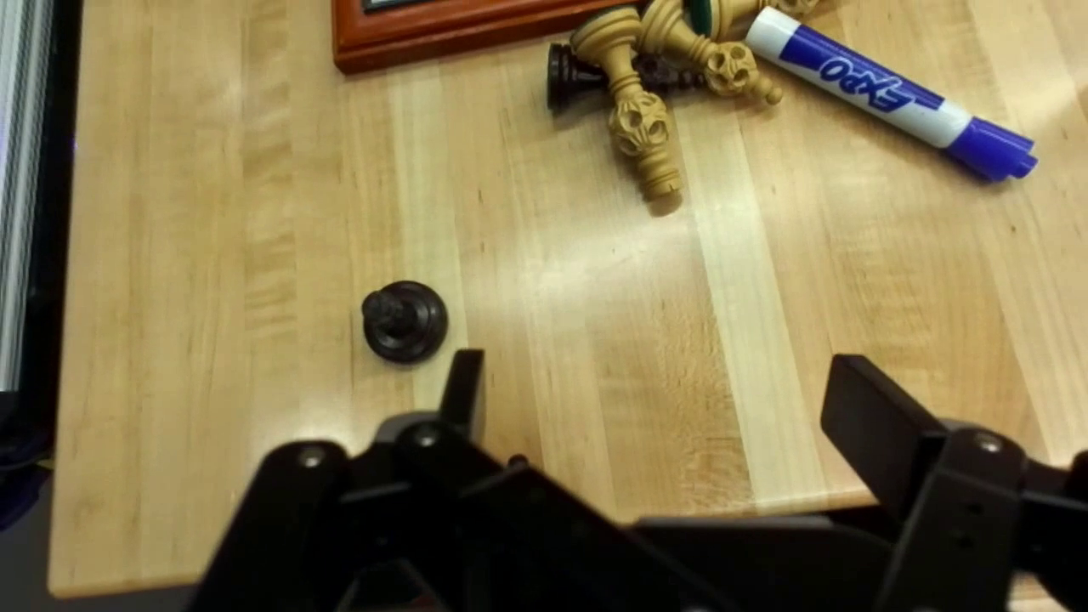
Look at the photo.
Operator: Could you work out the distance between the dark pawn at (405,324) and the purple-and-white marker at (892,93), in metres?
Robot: 0.216 metres
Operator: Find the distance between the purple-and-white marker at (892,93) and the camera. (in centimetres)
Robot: 24.7 centimetres from the camera.
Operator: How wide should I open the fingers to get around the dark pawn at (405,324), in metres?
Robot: About 0.037 metres across.
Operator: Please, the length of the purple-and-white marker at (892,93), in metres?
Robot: My estimate is 0.122 metres.
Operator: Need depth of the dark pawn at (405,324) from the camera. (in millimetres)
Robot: Looks like 258 millimetres.
